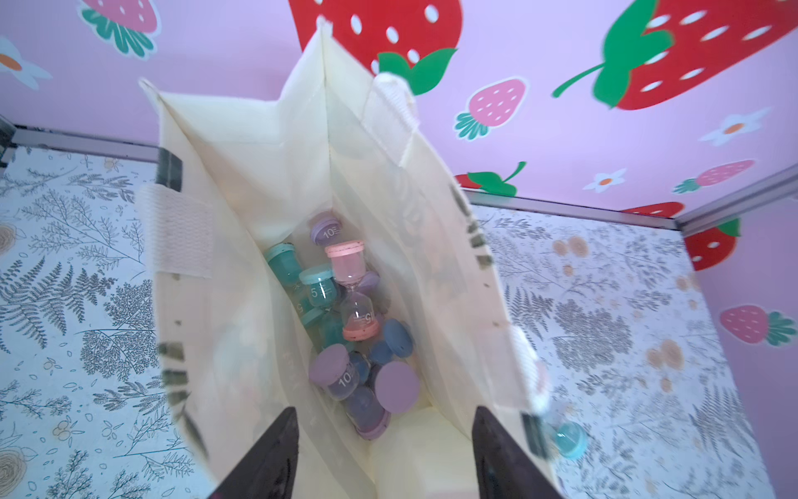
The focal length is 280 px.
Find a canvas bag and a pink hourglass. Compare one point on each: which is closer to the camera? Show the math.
Canvas bag: pixel (259, 163), depth ≈ 18.5 cm
Pink hourglass: pixel (361, 326), depth ≈ 29.4 cm
Compare the depths: 18.5 < 29.4
Closer to the camera: canvas bag
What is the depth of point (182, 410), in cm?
11.7
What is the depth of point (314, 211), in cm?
30.2
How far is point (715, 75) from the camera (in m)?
0.31
